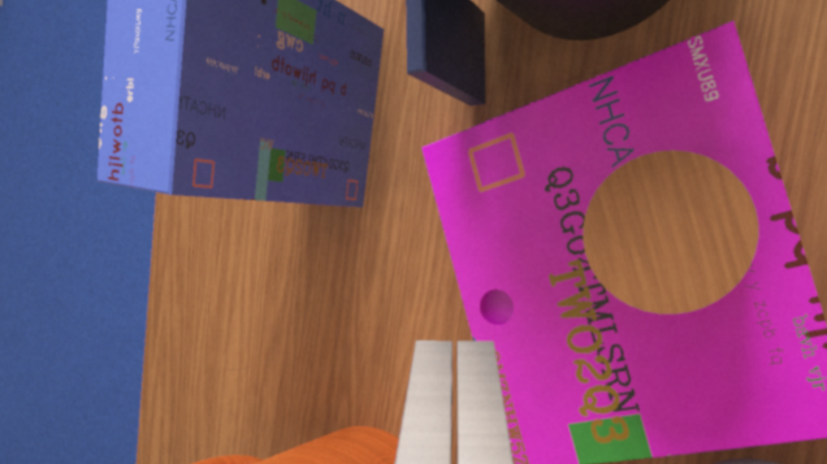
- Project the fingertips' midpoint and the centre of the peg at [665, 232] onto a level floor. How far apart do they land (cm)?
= 4.2
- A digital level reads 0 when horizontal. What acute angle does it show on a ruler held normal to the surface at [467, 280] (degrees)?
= 90
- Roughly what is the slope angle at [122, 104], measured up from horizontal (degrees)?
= 0
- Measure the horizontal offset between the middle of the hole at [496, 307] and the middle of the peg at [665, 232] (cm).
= 7.4
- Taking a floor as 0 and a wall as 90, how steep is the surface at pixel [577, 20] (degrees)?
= 86
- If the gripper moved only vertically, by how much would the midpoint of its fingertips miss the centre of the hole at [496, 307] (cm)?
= 3.5
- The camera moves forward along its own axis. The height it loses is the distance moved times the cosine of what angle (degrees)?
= 28
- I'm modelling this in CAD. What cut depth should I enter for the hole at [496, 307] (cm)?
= 0.7
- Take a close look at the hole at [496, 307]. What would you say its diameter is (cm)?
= 1.5
